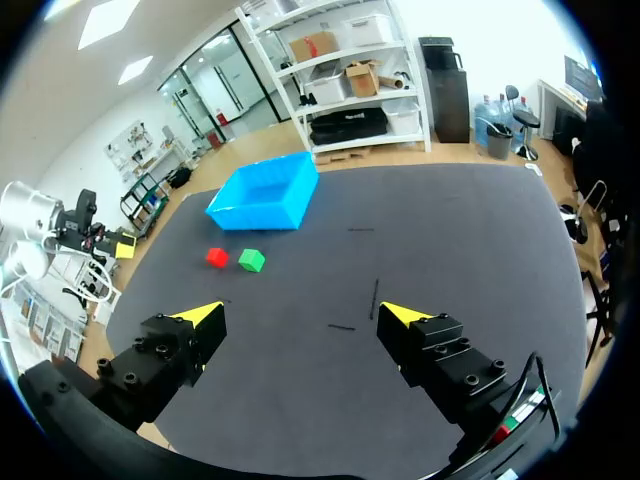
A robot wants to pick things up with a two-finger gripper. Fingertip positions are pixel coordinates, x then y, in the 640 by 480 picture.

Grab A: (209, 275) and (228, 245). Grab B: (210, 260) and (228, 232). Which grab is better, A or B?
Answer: A

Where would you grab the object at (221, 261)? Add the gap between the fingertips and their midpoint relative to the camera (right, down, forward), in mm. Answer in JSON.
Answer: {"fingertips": [[211, 270], [228, 249]], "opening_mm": 59, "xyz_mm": [-190, 57, 423]}

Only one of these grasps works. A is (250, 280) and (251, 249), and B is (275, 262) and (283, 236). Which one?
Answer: A

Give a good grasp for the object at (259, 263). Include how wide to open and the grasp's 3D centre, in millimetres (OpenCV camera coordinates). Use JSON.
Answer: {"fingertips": [[249, 276], [263, 250]], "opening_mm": 57, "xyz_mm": [-94, 55, 375]}

